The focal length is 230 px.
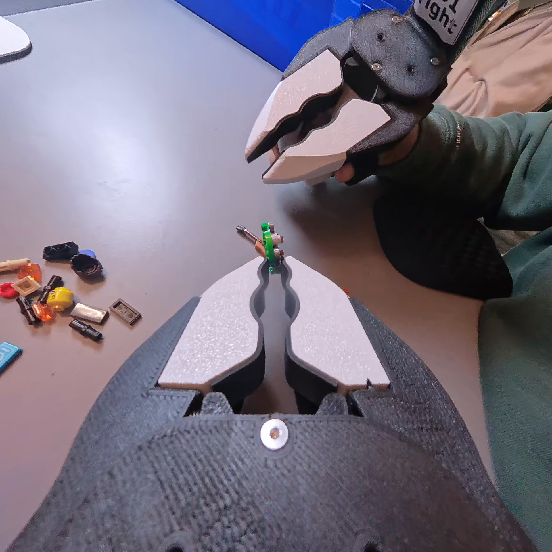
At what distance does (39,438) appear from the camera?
0.342 ft

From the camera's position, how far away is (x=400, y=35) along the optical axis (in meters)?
0.159

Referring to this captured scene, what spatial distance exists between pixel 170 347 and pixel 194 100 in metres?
0.286

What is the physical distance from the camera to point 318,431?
0.165ft

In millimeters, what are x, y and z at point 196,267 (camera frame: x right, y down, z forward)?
(-58, -6, 167)

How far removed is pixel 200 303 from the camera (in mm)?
91

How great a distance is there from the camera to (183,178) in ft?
0.657

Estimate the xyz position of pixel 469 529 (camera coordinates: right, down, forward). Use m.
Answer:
(0.032, 0.042, 0.038)

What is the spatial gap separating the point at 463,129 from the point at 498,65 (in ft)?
2.365

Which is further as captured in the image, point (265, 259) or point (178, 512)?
point (265, 259)

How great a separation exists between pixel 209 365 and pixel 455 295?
28.7 cm

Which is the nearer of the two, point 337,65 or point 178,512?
point 178,512

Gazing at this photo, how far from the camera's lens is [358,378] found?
6.5cm

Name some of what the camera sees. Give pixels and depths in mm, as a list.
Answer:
- green round plate (268, 245): 126 mm
- table (125, 125): 204 mm

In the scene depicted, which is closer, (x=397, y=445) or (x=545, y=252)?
(x=397, y=445)

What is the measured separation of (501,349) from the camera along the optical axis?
21.0cm

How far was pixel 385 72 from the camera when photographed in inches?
6.07

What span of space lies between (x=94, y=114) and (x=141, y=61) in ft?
0.370
